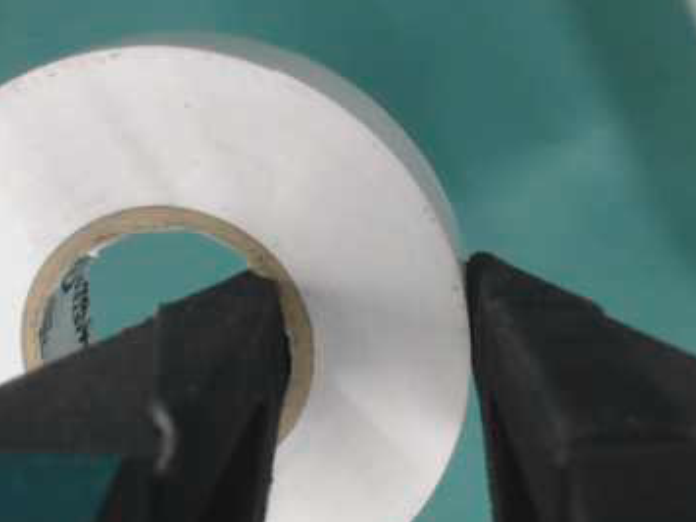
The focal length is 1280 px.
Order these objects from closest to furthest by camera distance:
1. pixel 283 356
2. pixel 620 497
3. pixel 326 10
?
1. pixel 620 497
2. pixel 283 356
3. pixel 326 10

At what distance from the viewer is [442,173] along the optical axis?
247 millimetres

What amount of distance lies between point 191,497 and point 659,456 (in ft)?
0.129

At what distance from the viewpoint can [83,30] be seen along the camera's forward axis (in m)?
0.241

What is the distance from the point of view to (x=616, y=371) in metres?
0.108

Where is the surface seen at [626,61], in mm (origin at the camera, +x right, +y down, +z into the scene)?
(54, -39, 245)

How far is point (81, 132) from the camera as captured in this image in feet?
0.493

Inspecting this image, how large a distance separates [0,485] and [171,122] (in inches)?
2.84

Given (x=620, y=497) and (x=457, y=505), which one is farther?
(x=457, y=505)

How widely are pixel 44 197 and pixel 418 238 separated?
44 millimetres

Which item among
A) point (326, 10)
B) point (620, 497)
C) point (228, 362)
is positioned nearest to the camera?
point (620, 497)

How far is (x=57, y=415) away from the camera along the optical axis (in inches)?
3.86

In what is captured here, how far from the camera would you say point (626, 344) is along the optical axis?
11.6cm

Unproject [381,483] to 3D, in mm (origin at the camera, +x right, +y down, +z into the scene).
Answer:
(4, 28, 158)

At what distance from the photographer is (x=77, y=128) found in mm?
150

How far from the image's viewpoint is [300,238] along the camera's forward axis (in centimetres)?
15.2

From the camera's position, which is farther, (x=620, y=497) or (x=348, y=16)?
(x=348, y=16)

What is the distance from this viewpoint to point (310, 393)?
0.512 ft

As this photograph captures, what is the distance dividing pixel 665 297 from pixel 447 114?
0.057m

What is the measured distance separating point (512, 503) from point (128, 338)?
0.041 metres

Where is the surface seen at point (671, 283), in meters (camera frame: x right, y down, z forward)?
(0.064, 0.004, 0.251)
